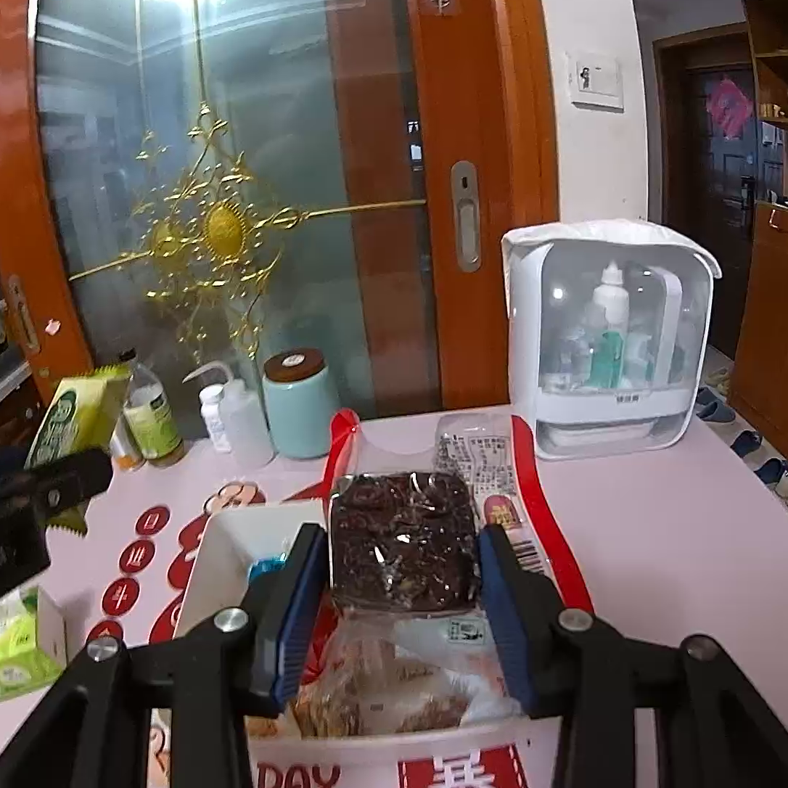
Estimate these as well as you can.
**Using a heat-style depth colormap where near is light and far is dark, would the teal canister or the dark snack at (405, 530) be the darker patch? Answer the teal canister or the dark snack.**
the teal canister

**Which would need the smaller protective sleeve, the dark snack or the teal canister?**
the dark snack

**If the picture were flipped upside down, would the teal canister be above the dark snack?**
no

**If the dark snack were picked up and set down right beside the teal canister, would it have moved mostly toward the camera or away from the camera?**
away from the camera

